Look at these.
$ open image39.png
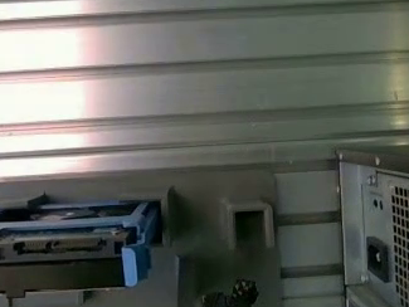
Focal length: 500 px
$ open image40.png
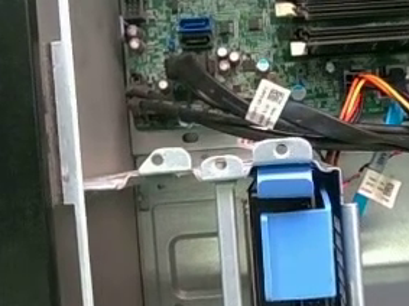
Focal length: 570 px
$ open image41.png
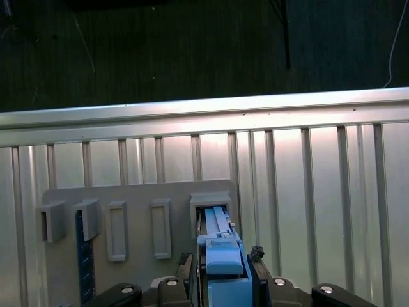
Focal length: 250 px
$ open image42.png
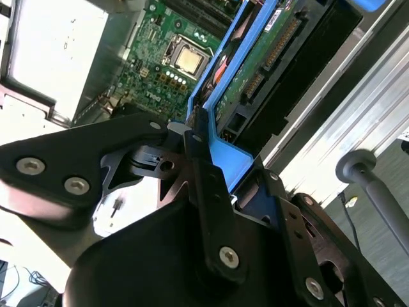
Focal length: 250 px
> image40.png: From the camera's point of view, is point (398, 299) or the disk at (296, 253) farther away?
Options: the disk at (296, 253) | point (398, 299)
point (398, 299)
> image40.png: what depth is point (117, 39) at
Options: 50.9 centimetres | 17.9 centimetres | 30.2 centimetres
30.2 centimetres
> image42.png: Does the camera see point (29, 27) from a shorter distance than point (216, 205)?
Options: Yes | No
No
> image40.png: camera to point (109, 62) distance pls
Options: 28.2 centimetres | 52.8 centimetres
28.2 centimetres
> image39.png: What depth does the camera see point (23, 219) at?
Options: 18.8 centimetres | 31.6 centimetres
31.6 centimetres
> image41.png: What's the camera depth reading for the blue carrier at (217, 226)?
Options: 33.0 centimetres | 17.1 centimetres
17.1 centimetres
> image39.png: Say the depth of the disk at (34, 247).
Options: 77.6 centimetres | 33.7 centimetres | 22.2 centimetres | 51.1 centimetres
22.2 centimetres
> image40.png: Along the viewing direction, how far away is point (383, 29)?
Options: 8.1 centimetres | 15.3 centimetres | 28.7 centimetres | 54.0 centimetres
28.7 centimetres
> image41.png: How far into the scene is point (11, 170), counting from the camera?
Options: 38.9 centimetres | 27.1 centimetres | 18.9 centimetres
27.1 centimetres
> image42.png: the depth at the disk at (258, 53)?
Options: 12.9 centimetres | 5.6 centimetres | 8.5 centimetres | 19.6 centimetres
12.9 centimetres
